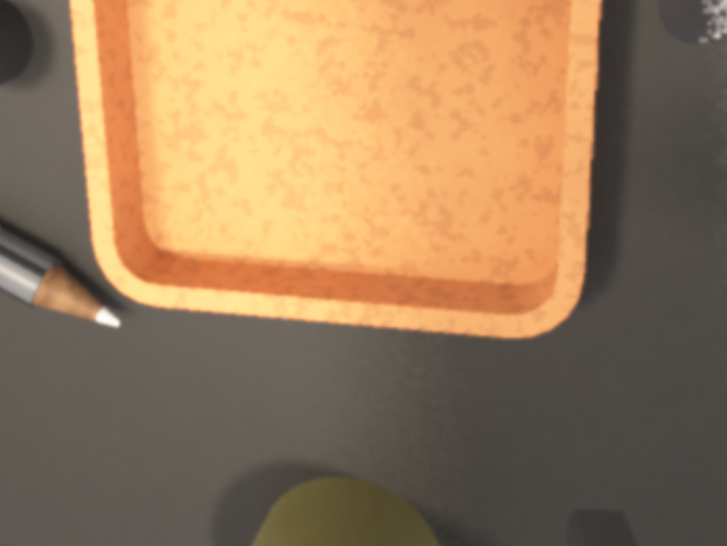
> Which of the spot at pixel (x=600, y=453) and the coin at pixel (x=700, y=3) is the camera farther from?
The spot at pixel (x=600, y=453).
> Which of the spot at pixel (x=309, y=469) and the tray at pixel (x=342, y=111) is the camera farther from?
The spot at pixel (x=309, y=469).
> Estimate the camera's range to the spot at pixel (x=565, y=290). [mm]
Around 321 millimetres.
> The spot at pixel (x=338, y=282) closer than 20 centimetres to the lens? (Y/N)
N
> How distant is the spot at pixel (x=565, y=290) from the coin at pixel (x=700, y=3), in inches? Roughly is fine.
Estimated: 3 inches.
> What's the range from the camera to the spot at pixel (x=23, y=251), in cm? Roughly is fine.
It's roughly 37 centimetres from the lens.
